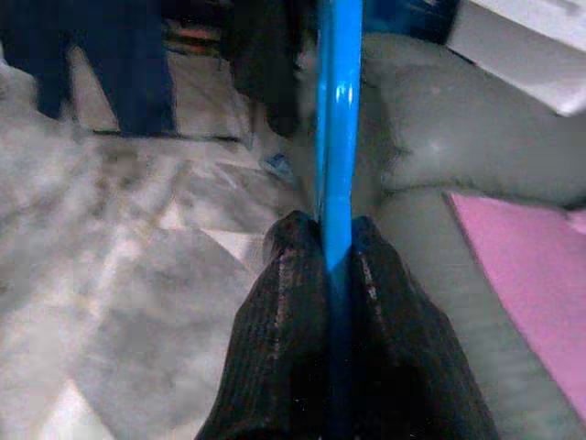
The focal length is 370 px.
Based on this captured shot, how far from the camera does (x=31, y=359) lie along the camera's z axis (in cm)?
73.4

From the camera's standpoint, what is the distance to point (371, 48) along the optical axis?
79.3cm

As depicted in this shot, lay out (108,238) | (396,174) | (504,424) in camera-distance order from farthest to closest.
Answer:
(108,238), (396,174), (504,424)

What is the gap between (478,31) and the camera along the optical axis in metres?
0.79

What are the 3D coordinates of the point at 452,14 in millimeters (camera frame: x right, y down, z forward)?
(393, -495, 899)

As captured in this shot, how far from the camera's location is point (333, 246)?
0.249ft

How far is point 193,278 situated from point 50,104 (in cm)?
49.1

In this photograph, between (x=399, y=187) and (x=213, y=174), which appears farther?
(x=213, y=174)

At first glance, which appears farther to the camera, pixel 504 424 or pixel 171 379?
pixel 171 379

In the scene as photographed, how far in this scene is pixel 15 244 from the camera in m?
0.89

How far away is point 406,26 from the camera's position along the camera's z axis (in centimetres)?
89.4

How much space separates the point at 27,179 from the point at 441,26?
117.8 centimetres

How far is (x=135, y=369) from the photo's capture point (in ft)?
2.49

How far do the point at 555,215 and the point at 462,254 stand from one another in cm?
33.7

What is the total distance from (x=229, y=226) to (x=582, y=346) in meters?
0.82

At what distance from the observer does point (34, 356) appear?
73.8cm

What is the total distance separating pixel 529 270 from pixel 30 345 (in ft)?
3.10

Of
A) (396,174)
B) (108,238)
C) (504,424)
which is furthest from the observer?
(108,238)

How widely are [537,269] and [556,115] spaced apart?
0.37 meters

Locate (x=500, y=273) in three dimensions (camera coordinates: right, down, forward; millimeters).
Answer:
(316, 87, 559)

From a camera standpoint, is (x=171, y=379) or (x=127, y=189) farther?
(x=127, y=189)

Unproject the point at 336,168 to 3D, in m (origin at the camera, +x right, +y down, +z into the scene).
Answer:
(0.009, -0.010, 0.076)

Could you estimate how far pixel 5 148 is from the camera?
3.591 feet
